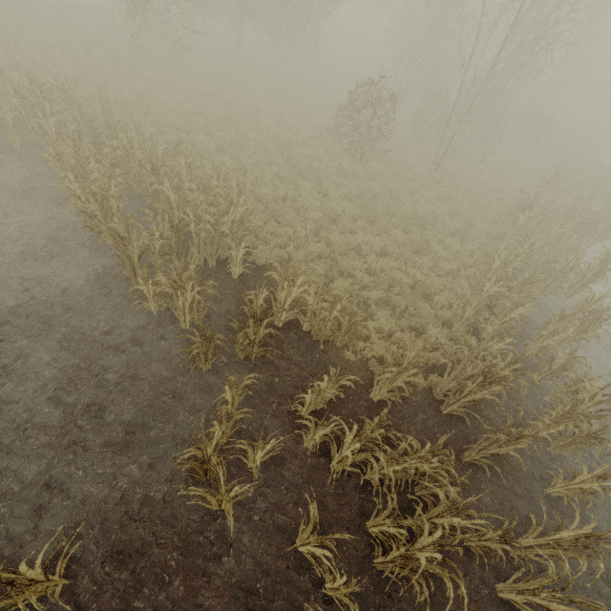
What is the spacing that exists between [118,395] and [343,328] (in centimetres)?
442

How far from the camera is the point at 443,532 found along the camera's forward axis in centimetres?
475

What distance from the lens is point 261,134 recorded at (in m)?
13.9

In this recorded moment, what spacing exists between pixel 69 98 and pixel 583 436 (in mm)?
16940

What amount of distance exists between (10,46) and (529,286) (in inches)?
846

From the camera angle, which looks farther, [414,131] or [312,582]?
[414,131]

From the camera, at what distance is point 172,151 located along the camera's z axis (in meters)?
10.9

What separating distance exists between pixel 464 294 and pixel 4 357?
11.2 meters

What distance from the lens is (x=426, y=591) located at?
368 cm

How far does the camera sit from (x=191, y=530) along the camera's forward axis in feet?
14.8

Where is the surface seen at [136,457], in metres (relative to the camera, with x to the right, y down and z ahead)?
(-2.75, 2.47, 4.96)

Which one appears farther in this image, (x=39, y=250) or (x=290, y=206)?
(x=290, y=206)

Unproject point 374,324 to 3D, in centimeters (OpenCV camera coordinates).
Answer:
(172, 46, 759)

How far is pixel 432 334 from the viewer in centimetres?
752

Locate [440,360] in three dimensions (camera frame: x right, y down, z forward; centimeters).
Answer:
(332, 135, 750)

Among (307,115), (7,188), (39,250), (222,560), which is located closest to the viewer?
(222,560)

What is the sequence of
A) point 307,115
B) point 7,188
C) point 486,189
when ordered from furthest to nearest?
point 307,115 → point 486,189 → point 7,188

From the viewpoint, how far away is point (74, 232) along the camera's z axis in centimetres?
780

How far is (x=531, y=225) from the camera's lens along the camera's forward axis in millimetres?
12273

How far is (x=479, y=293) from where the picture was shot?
891 cm

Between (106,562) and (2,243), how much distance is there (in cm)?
719

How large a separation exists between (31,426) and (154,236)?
13.4 feet

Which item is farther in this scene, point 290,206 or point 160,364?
point 290,206
